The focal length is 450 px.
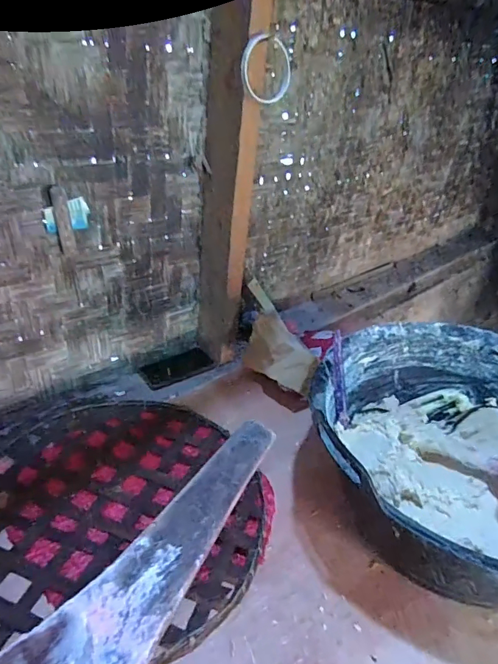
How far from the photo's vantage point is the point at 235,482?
21.2cm

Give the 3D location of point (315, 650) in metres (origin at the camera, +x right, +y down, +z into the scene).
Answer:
(0.071, 0.342, 0.481)

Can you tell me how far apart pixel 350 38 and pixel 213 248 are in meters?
0.521

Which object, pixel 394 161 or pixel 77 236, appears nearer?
pixel 77 236

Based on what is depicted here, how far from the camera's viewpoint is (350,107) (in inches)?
39.72

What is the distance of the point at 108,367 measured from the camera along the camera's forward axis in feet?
3.061

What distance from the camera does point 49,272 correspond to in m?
0.759

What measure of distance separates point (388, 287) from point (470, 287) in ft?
1.759

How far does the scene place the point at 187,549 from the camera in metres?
0.192

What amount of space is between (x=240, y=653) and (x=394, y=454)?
0.293m

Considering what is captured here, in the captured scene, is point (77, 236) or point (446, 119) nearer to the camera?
point (77, 236)

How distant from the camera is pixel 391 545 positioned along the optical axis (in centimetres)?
53.8

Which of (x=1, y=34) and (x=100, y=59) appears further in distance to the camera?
(x=100, y=59)

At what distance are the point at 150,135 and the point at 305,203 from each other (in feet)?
1.417

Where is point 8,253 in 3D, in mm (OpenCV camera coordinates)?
(-376, -122, 701)

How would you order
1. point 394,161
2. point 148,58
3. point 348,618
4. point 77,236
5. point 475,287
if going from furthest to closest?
point 475,287 > point 394,161 > point 77,236 > point 148,58 > point 348,618

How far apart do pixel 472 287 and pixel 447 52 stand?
0.881 meters

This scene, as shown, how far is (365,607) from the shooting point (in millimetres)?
523

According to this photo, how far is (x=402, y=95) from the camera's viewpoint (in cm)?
111.8

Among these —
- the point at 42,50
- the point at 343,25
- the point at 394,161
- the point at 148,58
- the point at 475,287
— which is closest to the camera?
the point at 42,50

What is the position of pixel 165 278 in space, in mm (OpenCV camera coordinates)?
(-173, -110, 925)

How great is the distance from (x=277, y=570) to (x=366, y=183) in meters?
0.962

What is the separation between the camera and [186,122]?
779 mm
